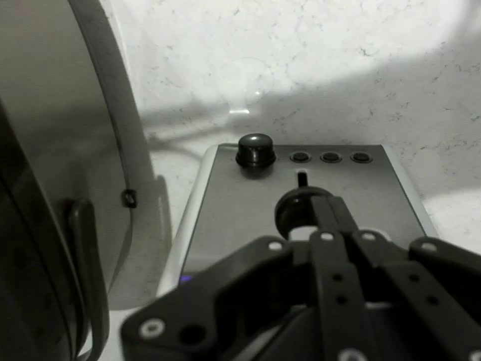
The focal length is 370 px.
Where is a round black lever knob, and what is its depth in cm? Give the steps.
Pixel: (256, 154)
Opposite edges: (237, 150), (273, 150)
Apparent size = 273 - 237 = 36 px
True size ≈ 2.6 cm
Depth = focal length · true size / apparent size = 370 · 2.6 / 36 = 26.7 cm
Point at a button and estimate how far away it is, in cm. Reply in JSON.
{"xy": [361, 157], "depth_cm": 27.1}
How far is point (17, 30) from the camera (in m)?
0.180
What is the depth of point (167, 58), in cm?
28.5
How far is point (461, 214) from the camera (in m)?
0.354
